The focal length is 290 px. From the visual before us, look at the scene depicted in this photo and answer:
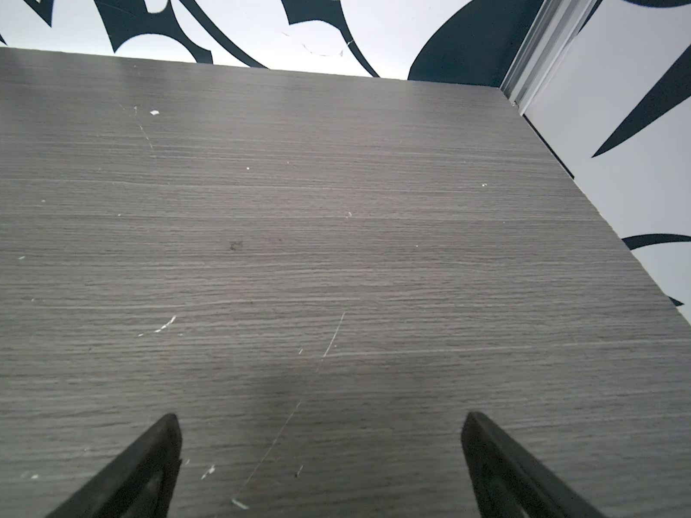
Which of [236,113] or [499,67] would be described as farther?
[499,67]

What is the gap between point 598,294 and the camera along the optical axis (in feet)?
0.720

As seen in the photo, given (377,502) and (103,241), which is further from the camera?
(103,241)

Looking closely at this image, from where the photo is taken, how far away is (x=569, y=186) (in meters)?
0.296

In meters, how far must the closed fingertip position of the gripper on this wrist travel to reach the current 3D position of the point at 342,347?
0.070

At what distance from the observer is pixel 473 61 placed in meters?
0.419

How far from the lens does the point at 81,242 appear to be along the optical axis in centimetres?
17.4

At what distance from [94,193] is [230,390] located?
0.573 feet

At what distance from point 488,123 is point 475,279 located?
22.2 cm

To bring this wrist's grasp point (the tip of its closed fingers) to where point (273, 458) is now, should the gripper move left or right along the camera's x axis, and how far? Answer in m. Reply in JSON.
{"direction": "left", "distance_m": 0.025}

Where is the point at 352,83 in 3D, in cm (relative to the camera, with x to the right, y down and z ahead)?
(0.6, -20.0, 35.8)

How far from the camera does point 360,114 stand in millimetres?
321

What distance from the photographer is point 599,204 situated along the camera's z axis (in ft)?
1.098

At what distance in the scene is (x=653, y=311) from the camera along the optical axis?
218mm

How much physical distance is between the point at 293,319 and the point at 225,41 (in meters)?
0.370

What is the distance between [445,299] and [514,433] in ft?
0.243

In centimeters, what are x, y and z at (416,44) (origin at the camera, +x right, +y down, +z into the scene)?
(9.3, -26.5, 39.4)

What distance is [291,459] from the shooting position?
5.06 inches

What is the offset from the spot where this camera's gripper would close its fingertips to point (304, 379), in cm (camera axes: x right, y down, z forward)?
(-1.4, 0.8, 5.6)

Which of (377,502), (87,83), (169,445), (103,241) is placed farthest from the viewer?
(87,83)

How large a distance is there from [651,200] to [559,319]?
0.636ft

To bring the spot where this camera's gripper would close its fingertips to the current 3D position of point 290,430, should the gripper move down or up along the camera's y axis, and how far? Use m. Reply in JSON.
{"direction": "down", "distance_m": 0.025}

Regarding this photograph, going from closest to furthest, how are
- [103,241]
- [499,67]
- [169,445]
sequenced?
[169,445] < [103,241] < [499,67]

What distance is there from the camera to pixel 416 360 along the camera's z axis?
0.545ft

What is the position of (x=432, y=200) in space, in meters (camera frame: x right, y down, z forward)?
(0.073, -0.046, 0.253)

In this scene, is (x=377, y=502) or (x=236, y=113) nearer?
(x=377, y=502)

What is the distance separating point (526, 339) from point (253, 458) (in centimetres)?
16.8
